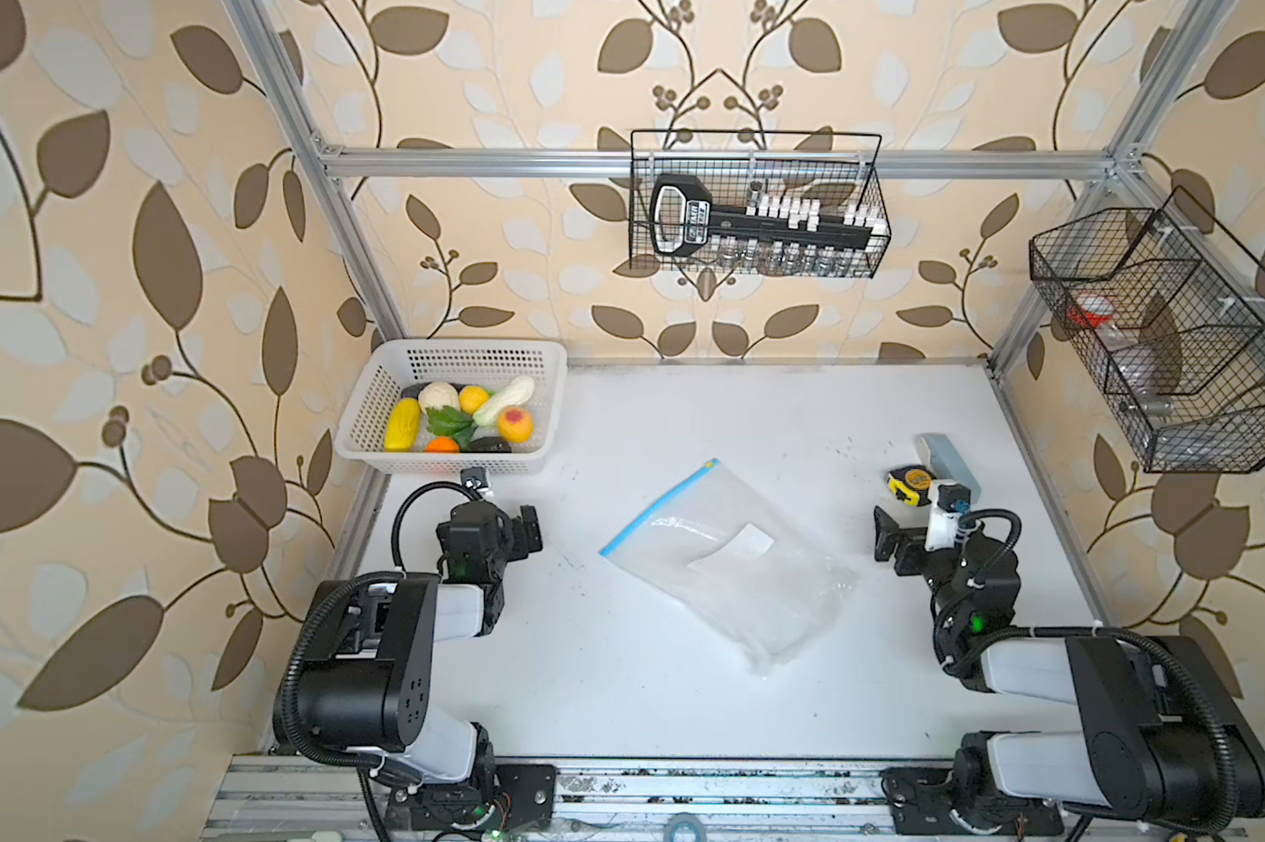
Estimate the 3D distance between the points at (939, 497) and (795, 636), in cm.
29.0
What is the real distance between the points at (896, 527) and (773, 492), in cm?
25.2
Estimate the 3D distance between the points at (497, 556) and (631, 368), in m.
0.528
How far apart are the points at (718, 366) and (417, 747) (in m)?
0.860
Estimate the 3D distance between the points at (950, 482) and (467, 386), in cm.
82.5
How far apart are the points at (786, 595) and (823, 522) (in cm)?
14.2
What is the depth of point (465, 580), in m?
0.751
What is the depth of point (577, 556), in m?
0.970
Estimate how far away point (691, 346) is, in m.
1.240
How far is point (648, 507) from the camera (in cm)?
102.6
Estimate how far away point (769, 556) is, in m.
0.934
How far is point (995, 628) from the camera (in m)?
0.716
